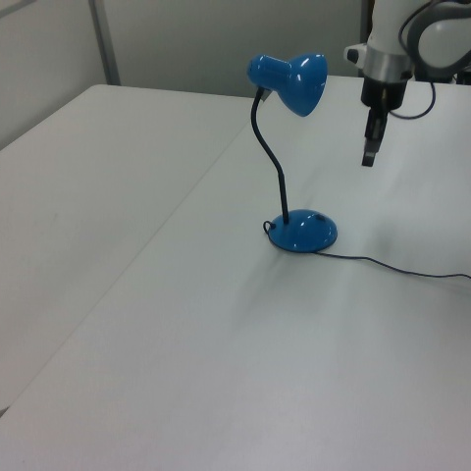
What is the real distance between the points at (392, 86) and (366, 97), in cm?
4.8
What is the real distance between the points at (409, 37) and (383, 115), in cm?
17.7
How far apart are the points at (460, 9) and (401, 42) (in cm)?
13.4
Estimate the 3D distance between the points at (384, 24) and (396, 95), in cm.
12.7
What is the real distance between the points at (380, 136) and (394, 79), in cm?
10.0
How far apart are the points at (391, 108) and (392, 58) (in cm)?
9.3
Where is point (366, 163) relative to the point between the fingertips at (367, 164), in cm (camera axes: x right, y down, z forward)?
-0.5, 0.0, -1.7
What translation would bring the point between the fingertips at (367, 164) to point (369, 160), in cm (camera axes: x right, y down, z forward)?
0.0, -0.5, -2.2
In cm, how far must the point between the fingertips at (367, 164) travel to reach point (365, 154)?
2.6
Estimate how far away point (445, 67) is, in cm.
87.4
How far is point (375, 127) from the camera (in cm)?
105.5
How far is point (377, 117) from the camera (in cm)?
105.1
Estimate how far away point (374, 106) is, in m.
1.043
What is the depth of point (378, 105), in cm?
104.0
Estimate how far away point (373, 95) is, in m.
1.035
